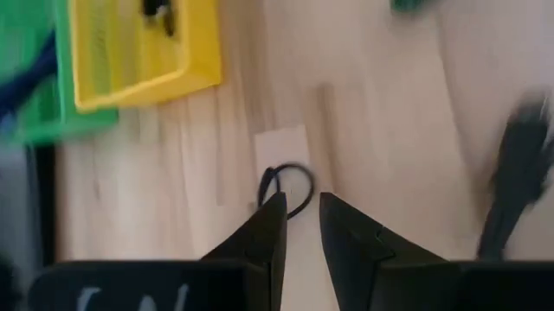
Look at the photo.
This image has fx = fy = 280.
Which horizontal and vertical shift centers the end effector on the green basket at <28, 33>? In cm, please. left by 28.3 centimetres and up by 8.0 centimetres
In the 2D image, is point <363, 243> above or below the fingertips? below
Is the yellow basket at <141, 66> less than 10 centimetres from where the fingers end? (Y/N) N
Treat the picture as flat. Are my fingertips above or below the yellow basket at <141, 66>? below
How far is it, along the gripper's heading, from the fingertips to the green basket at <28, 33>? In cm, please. 23.2 centimetres
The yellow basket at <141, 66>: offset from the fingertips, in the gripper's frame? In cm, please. left by 14.2 centimetres, up by 4.8 centimetres and forward by 18.1 centimetres
